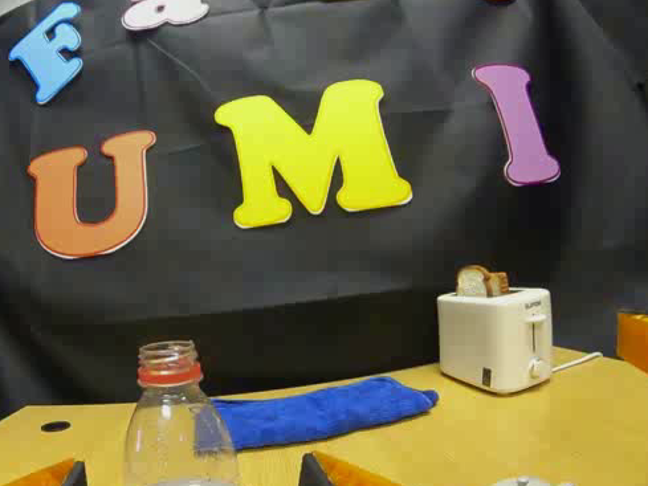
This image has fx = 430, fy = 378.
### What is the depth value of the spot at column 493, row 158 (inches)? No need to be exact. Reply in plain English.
The camera is 32 in from the spot at column 493, row 158.

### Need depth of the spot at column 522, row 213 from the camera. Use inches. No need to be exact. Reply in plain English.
32 in, roughly.

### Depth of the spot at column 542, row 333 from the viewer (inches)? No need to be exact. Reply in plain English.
Maybe 22 in.

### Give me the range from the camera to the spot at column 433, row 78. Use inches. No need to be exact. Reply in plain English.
33 in or so.

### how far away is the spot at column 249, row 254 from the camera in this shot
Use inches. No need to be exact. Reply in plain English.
About 30 in from the camera.

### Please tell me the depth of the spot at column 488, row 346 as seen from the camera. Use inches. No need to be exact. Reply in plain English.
The depth is 22 in.

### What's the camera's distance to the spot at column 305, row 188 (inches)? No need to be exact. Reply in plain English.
Depth: 31 in.

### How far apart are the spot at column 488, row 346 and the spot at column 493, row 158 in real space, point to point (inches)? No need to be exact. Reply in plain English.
The distance is about 17 in.

